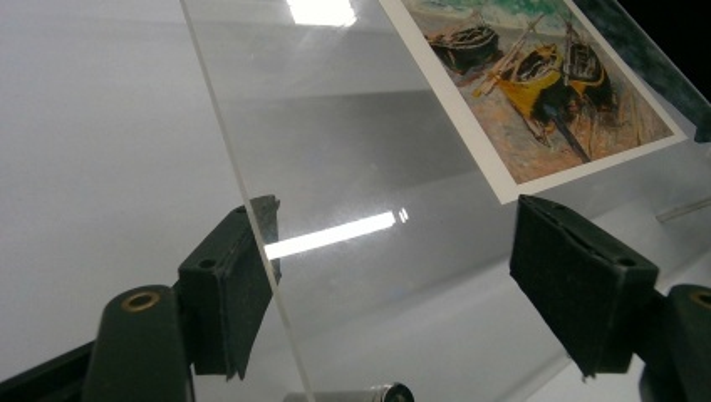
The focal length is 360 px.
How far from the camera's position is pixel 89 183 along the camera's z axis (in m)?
0.14

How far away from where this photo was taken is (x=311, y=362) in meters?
0.14

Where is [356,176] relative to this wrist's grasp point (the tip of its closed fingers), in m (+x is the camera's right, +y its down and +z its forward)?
(-0.009, -0.019, 0.081)

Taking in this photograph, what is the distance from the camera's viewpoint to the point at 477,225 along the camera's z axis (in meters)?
0.20

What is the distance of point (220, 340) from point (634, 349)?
0.08 meters

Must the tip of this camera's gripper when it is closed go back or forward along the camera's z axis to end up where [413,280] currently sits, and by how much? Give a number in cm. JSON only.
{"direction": "forward", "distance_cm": 5.7}

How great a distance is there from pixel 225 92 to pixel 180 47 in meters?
0.04

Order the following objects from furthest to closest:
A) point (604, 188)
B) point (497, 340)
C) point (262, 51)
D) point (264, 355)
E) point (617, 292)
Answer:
point (604, 188) → point (262, 51) → point (497, 340) → point (264, 355) → point (617, 292)

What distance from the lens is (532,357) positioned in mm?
165

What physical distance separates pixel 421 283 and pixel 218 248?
11.7 cm

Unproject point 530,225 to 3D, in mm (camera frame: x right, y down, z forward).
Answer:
(43, 6, 88)

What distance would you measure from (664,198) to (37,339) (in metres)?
0.40

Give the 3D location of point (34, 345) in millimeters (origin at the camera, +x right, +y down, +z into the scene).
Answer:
(-97, 44, 110)

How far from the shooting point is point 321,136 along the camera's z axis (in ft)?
0.66

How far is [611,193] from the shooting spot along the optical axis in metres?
0.27

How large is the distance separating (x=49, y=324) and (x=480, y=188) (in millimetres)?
210

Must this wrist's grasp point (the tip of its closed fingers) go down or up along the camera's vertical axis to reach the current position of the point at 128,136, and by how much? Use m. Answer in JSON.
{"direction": "up", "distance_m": 0.035}

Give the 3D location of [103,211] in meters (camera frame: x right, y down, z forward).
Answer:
(-0.097, 0.004, 0.139)

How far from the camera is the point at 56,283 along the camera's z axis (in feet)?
0.40

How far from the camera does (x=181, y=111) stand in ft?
0.59

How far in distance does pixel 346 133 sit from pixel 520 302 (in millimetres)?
129

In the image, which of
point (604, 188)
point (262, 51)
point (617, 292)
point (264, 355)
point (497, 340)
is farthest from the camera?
point (604, 188)

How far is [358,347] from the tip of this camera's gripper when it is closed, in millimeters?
61

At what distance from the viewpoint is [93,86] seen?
6.76 inches

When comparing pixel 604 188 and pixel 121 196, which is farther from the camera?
pixel 604 188

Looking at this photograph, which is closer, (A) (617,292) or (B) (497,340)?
(A) (617,292)
